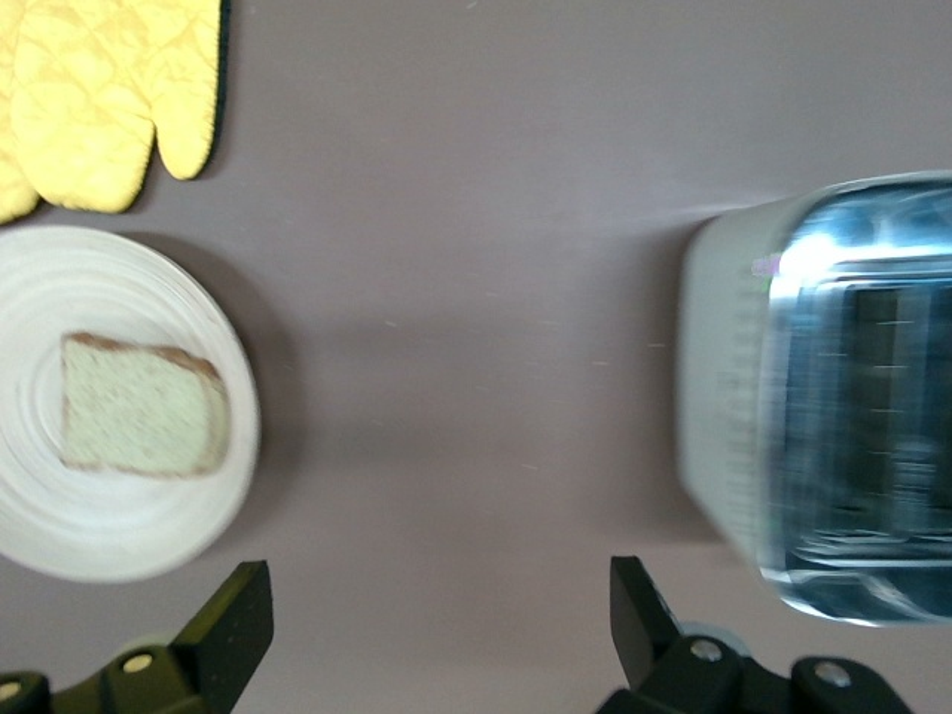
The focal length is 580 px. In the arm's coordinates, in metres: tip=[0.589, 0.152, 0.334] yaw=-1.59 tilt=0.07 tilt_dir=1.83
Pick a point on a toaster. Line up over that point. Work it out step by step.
Toaster: at (814, 330)
Where the gripper would land: (490, 376)
Gap right in the picture ≈ 0.179 m
Gap up in the picture ≈ 0.053 m
Picture right, in the arm's axes = (cos(yaw), sin(yaw)) = (cos(-1.59), sin(-1.59)) = (-0.019, -1.000)
Picture up, in the arm's axes = (-sin(yaw), cos(yaw)) = (1.000, -0.019)
Move = gap right × picture right + gap up × picture up = 0.179 × (-0.019, -1.000) + 0.053 × (1.000, -0.019) = (0.050, -0.180) m
New position = tip + move = (0.589, 0.152) + (0.050, -0.180) = (0.639, -0.028) m
Distance to move = √(0.050² + (-0.180)²) = 0.187 m
Lined up before the move (within 0.02 m)? 0.187 ≥ 0.02, so no
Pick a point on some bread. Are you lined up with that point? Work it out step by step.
Bread: at (143, 408)
Where the gripper would land: (490, 376)
Gap right in the picture ≈ -0.290 m
Gap up in the picture ≈ -0.022 m
Picture right, in the arm's axes = (cos(yaw), sin(yaw)) = (cos(-1.59), sin(-1.59)) = (-0.019, -1.000)
Picture up, in the arm's axes = (-sin(yaw), cos(yaw)) = (1.000, -0.019)
Move = gap right × picture right + gap up × picture up = -0.290 × (-0.019, -1.000) + (-0.022) × (1.000, -0.019) = (-0.016, 0.290) m
New position = tip + move = (0.589, 0.152) + (-0.016, 0.290) = (0.573, 0.442) m
Distance to move = √((-0.016)² + 0.290²) = 0.290 m
Lined up (within 0.02 m)? 0.290 ≥ 0.02, so no
